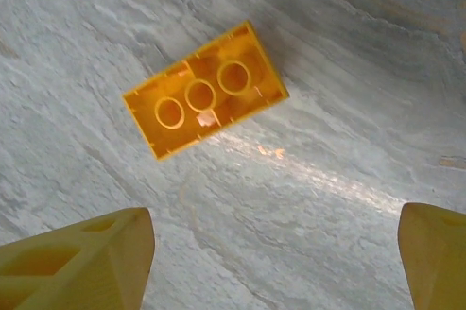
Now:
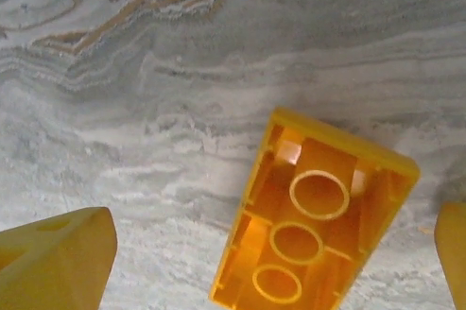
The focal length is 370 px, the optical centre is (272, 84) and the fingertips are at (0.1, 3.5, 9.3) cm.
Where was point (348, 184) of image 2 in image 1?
[252, 83]
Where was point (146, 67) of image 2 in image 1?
out of view
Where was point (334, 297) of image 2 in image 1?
[195, 137]
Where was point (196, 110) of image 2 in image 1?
out of view
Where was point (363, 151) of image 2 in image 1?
[271, 72]
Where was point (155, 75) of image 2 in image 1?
out of view
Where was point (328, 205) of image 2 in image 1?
[233, 86]
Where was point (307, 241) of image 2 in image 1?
[206, 99]
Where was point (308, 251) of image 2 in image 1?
[202, 105]
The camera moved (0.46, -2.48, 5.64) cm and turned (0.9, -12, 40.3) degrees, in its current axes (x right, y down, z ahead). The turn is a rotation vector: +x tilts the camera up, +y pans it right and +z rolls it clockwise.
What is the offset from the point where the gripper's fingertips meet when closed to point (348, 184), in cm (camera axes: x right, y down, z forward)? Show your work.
Same point in image 1: (252, 83)
Lens distortion: small
With the camera's turn undone = (252, 83) rotated by (-0.9, 12, -40.3) degrees = (330, 75)
Parallax in y = 75 - 184 = -109 px
Pixels from centre = 75 - 84 = -9 px
Depth = (focal length × move down - pixels from centre × move ahead) / parallax = (370 × (-2.48) - (-9) × 5.64) / (-109) = (-917.6 - (-50.76)) / (-109) = -866.84 / (-109) = 8.0 cm
Right of the camera = (x - centre x) × depth / focal length = (348 - 272) × 8.0 / 370 = 1.6 cm
Down from the camera = (y - centre y) × depth / focal length = (184 - 84) × 8.0 / 370 = 2.2 cm
Offset = (right, down, depth) - fingertips = (1.6, 2.2, 8.0) - (0.1, 3.5, 9.3) = (1.5, -1.3, -1.3) cm
Between the fingers? no
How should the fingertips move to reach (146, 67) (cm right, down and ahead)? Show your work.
Same point in image 1: out of view, so can't triangulate
Estimated depth ≈ 10.7 cm
Right of the camera = (x - centre x) × depth / focal length = (146 - 272) × 10.7 / 370 = -3.6 cm
Down from the camera = (y - centre y) × depth / focal length = (67 - 84) × 10.7 / 370 = -0.5 cm
Offset = (right, down, depth) - fingertips = (-3.6, -0.5, 10.7) - (0.1, 3.5, 9.3) = (-3.7, -4.0, 1.4) cm
Between the fingers? no
